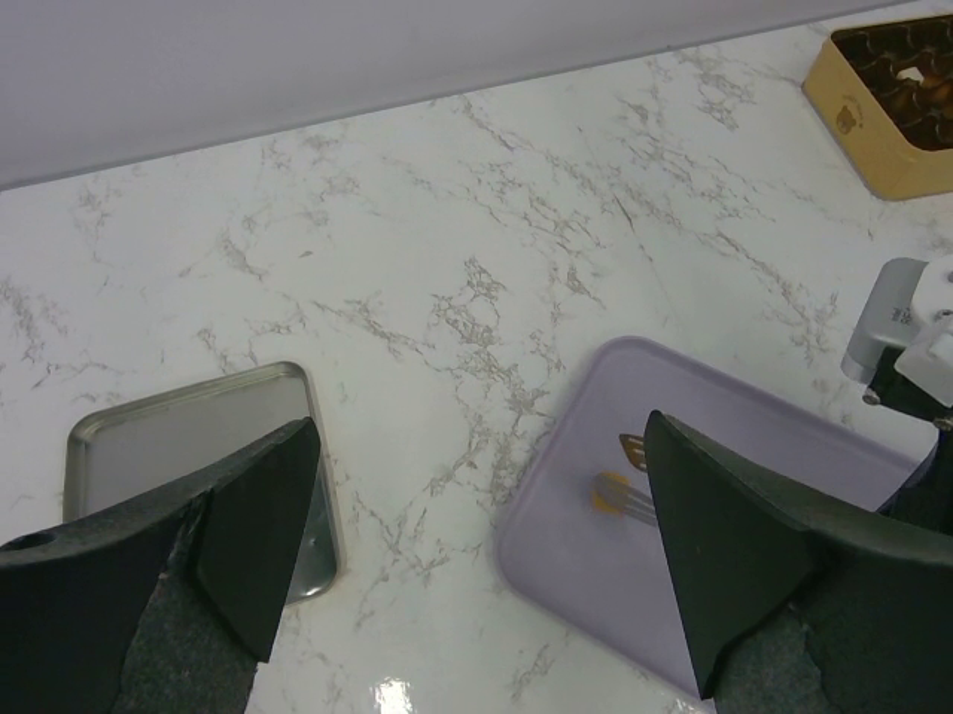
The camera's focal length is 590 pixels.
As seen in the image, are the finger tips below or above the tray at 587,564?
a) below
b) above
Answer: b) above
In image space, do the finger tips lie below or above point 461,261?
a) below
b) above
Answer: a) below
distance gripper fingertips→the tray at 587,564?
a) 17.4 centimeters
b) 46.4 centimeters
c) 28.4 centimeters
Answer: c) 28.4 centimeters
